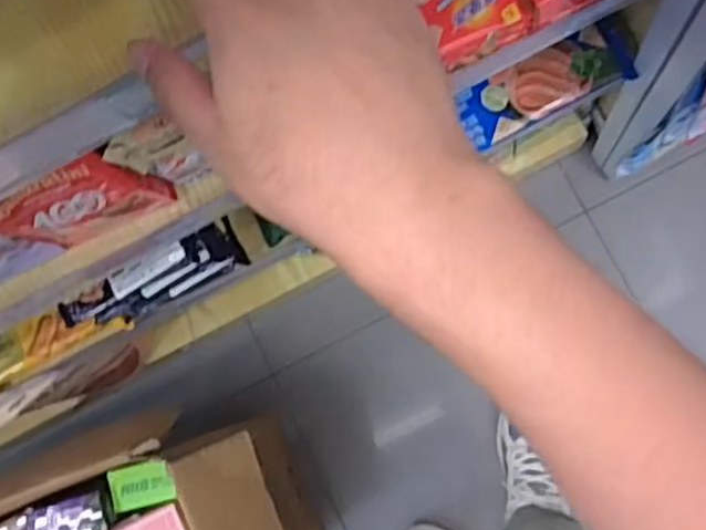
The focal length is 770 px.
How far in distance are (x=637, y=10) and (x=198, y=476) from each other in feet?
2.399

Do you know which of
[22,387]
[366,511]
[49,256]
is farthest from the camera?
[366,511]

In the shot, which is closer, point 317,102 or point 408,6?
point 317,102

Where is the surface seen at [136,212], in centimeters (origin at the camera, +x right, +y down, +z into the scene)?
(-16.2, -4.0, 59.3)

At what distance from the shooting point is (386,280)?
0.245 metres

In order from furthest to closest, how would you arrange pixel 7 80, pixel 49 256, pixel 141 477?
pixel 141 477, pixel 49 256, pixel 7 80

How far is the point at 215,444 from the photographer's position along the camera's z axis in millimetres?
973

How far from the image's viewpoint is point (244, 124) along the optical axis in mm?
265

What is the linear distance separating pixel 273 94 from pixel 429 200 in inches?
2.53

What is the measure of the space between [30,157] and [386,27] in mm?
197

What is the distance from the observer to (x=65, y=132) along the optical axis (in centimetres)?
36.9

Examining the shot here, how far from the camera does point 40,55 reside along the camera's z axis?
1.230 ft

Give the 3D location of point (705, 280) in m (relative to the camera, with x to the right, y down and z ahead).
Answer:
(0.912, 0.041, 1.924)

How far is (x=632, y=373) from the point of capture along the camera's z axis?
0.240m

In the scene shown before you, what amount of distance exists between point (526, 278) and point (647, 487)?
74 mm

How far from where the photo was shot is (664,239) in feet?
6.493

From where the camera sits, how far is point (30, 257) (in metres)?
0.606

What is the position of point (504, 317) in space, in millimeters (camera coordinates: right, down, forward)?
(47, 16, 238)

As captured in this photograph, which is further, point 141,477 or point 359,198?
point 141,477

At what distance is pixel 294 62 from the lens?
0.256 meters

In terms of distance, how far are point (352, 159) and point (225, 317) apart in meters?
1.021

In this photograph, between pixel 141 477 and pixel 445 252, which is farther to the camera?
pixel 141 477

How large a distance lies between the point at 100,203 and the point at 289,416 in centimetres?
83.7
